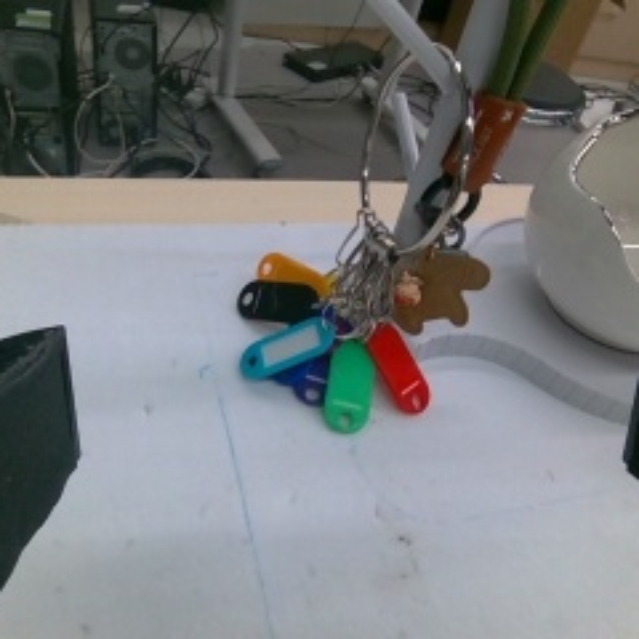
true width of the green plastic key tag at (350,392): 0.02m.
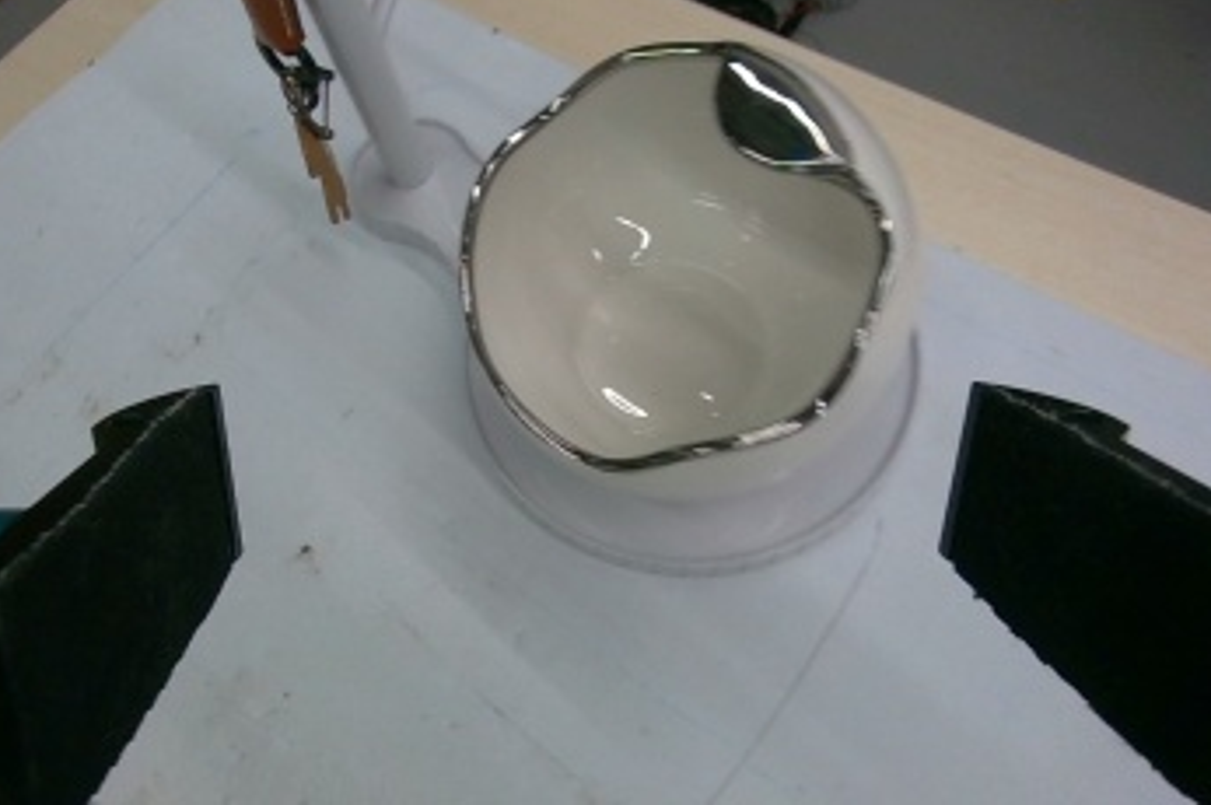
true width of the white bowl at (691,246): 0.13m.
